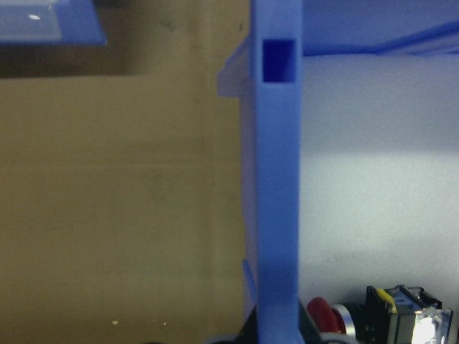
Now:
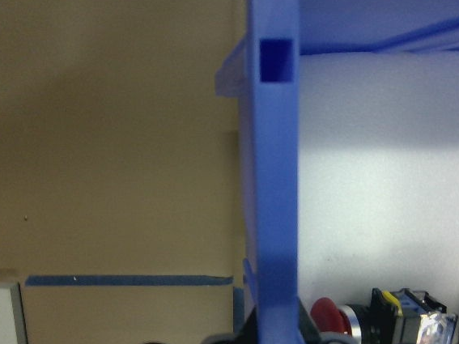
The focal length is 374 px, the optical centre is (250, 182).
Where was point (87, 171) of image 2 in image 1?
out of view
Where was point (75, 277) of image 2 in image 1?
out of view
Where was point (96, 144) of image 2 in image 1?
out of view
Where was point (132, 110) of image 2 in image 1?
out of view
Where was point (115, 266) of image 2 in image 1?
out of view
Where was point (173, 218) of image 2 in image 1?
out of view
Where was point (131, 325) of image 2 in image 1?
out of view
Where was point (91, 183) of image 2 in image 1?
out of view
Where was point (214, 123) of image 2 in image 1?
out of view
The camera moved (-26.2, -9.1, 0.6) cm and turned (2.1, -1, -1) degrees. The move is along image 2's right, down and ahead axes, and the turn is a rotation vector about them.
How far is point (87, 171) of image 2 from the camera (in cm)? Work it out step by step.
Same point in image 1: out of view, so can't triangulate
Depth ≈ 30.6 cm
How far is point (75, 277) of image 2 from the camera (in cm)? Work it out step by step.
Same point in image 1: out of view, so can't triangulate
Depth ≈ 32.4 cm
